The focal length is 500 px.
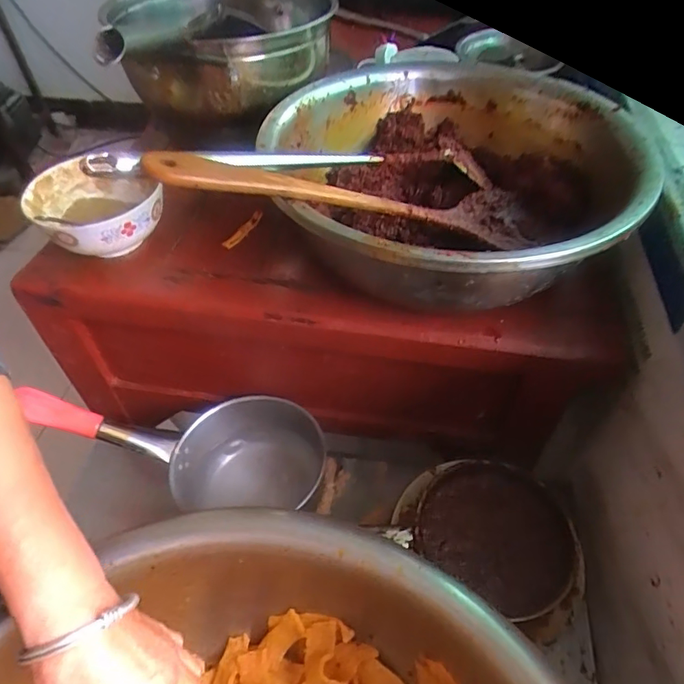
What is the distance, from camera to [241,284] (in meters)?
0.510

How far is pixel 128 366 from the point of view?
0.595 m

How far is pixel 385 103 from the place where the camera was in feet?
1.930

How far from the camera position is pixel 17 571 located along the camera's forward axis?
1.002 ft

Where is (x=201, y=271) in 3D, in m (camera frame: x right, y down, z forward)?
(-0.146, -0.073, 0.524)

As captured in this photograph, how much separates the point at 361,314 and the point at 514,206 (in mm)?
196

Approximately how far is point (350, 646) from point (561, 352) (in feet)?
1.080

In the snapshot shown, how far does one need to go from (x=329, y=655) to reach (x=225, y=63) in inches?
22.07

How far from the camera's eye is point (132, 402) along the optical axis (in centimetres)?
64.9

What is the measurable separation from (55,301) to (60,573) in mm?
307

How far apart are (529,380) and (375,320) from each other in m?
0.165

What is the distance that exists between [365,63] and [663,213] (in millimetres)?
456

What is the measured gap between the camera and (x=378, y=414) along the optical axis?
588 millimetres

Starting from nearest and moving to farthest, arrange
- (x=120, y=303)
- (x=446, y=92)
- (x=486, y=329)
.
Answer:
(x=486, y=329)
(x=120, y=303)
(x=446, y=92)

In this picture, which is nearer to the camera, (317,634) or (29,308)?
(317,634)

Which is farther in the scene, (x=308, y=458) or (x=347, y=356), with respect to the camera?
(x=308, y=458)

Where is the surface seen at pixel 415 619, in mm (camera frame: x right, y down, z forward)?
(60, 226, 409)

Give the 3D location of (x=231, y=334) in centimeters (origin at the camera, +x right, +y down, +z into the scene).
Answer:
(-11.3, -0.7, 51.4)

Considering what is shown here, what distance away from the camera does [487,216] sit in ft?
1.649

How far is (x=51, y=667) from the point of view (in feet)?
0.968

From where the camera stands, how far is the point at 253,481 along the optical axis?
24.84 inches

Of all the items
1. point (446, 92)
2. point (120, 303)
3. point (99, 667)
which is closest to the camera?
point (99, 667)

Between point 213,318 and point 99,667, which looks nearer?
point 99,667
